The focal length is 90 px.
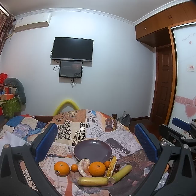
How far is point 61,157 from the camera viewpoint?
0.35 metres

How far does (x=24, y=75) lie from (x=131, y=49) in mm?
2358

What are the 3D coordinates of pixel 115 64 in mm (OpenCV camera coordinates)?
(361, -691, 1804)

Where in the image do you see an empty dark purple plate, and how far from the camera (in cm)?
(93, 150), 44.1 cm

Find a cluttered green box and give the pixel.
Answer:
(11, 105)

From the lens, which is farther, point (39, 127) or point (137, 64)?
point (137, 64)

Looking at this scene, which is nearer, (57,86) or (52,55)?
(52,55)

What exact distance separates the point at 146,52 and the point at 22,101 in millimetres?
3046

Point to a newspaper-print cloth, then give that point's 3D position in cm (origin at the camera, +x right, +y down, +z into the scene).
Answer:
(79, 133), at (-13.5, 25.9, 64.5)

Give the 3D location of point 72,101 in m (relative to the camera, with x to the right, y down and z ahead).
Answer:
(-0.473, 0.058, 1.708)

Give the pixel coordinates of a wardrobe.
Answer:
(194, 75)

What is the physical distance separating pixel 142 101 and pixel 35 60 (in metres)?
2.63

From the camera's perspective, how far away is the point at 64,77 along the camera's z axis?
1.58m

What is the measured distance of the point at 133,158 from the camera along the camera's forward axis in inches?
15.31

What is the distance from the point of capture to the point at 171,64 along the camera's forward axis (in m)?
1.54

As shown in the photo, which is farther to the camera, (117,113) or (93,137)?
(117,113)

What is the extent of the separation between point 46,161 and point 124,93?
194.1 cm

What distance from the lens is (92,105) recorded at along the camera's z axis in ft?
6.03

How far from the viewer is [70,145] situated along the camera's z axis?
456 millimetres

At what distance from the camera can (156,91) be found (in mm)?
2111

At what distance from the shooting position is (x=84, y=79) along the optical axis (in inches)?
66.43
